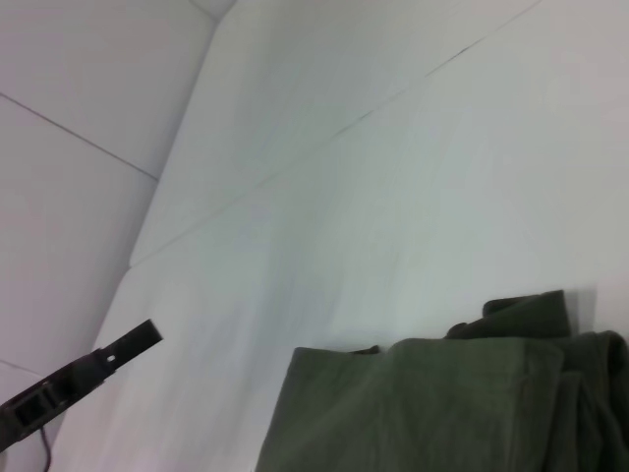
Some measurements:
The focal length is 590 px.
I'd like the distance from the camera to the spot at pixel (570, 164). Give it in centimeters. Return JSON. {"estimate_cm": 33.0}
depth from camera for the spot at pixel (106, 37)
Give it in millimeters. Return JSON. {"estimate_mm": 1173}
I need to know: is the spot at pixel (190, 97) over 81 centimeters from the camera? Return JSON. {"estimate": true}
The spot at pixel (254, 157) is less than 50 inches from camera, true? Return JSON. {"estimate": true}
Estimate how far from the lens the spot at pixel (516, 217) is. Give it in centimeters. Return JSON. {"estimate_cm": 34.3}
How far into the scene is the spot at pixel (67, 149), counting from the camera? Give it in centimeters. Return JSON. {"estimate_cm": 108.3}
